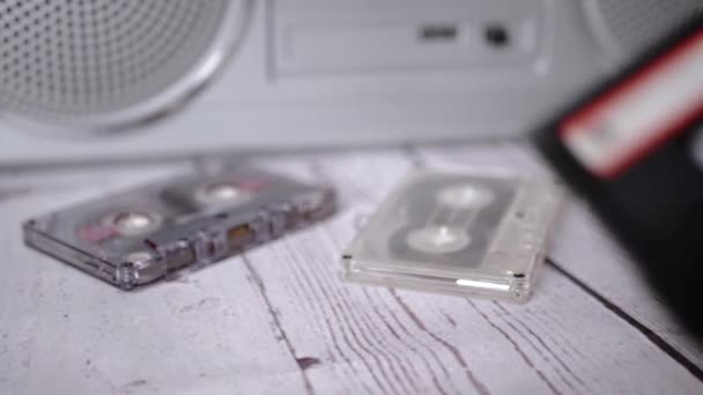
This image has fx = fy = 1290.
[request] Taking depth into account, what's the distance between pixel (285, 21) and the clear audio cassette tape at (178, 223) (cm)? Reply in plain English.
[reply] About 10.5 cm.
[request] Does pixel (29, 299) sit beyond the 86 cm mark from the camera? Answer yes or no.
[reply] no
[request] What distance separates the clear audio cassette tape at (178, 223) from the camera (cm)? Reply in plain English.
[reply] Somewhere near 45.3 cm.
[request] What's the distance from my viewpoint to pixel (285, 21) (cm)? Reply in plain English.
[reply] It's about 51.3 cm away.
